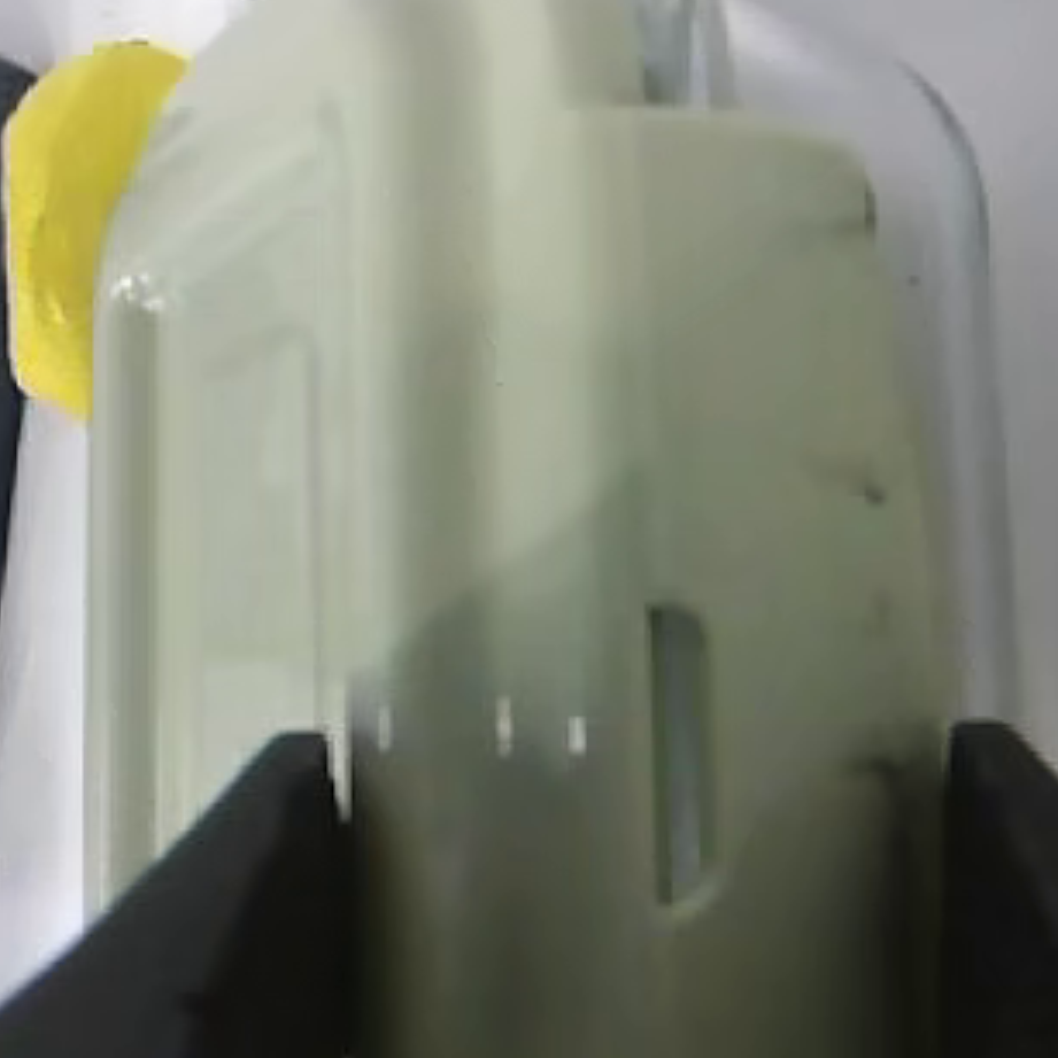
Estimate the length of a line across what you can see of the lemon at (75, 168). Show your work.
Physical size ~ 6.0 cm
Edge pixels: (16, 377), (112, 42)
Apparent size = sqrt((112 - 16)**2 + (377 - 42)**2) = 348 px
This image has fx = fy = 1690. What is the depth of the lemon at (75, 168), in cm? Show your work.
Distance from the camera = focal length * physical size / apparent size = 1690 * 6.0 / 348 = 29.1 cm
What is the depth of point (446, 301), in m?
0.10
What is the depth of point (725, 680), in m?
0.10
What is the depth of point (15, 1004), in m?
0.08
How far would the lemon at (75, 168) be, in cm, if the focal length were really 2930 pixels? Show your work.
Distance from the camera = focal length * physical size / apparent size = 2930 * 6.0 / 348 = 50.5 cm
